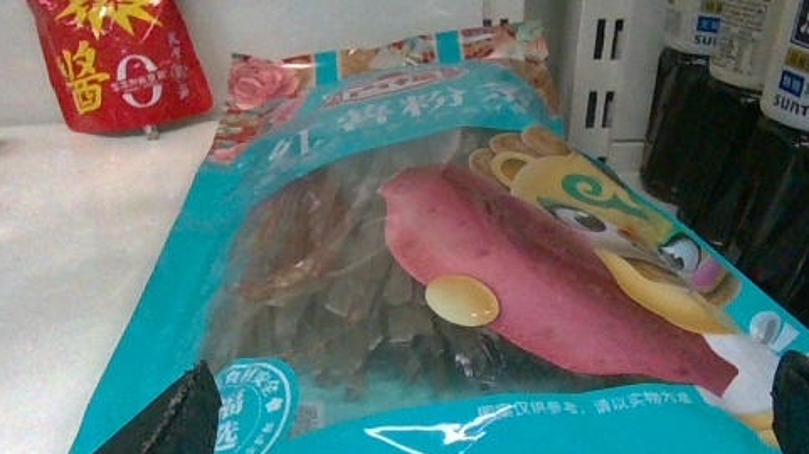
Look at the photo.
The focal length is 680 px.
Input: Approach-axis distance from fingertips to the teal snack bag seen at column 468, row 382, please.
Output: Roughly 1.8 in.
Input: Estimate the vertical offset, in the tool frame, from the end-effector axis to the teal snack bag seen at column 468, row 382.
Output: 1.5 in down.
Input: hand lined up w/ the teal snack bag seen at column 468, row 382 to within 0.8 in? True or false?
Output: False.
